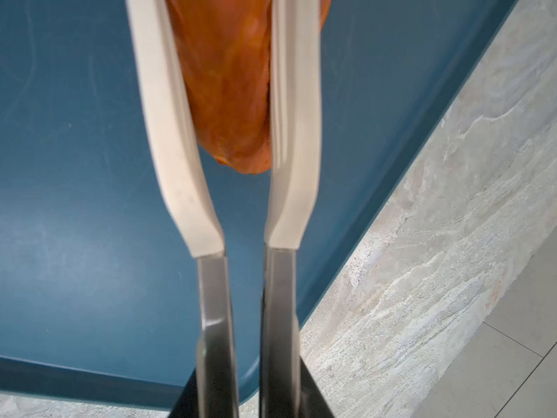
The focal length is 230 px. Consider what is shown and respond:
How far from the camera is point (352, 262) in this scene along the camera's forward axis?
8.12 inches

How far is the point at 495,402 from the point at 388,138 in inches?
16.26

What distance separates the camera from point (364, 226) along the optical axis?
0.597 ft

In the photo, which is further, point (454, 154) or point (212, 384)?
point (454, 154)

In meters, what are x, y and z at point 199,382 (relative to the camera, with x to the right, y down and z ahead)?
(-0.021, 0.043, 0.057)

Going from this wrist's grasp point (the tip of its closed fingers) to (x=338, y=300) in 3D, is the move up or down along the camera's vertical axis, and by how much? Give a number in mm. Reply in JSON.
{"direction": "down", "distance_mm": 20}

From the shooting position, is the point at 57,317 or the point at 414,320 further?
the point at 414,320

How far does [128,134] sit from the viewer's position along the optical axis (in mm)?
105

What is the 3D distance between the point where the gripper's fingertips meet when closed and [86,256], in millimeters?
95

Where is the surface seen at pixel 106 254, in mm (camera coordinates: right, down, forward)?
(-93, 23, 114)

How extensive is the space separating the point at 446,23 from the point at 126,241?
0.229 m

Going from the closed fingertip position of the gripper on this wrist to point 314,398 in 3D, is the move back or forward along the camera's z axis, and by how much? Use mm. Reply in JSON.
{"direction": "back", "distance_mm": 25}

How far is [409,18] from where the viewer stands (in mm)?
158

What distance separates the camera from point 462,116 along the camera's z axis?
0.212 meters

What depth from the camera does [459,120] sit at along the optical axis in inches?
8.36

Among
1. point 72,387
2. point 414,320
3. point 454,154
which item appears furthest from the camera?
point 414,320

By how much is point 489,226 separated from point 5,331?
406 millimetres

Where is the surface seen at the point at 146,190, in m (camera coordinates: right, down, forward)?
(-0.070, -0.009, 0.115)

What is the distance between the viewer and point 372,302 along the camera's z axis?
23.4cm

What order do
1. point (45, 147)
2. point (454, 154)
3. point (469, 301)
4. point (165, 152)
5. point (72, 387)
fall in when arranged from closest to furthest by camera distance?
point (165, 152)
point (45, 147)
point (72, 387)
point (454, 154)
point (469, 301)

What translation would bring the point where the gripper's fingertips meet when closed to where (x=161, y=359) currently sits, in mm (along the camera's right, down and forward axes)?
(-66, 40, 56)

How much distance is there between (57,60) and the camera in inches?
3.46

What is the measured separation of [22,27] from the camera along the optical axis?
8.1cm

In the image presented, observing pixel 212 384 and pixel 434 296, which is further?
pixel 434 296

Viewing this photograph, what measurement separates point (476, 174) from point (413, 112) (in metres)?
0.111
